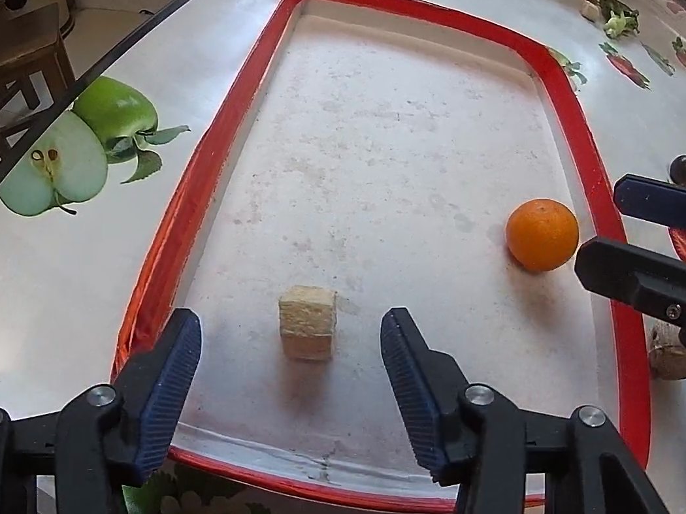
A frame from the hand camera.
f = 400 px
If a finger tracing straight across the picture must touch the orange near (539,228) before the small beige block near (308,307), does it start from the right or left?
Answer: Right.
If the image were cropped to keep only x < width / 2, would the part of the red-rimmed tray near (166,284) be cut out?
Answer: No.
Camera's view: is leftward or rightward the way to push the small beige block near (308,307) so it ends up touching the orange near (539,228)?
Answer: Rightward.
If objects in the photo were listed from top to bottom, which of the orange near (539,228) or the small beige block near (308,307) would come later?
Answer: The small beige block.
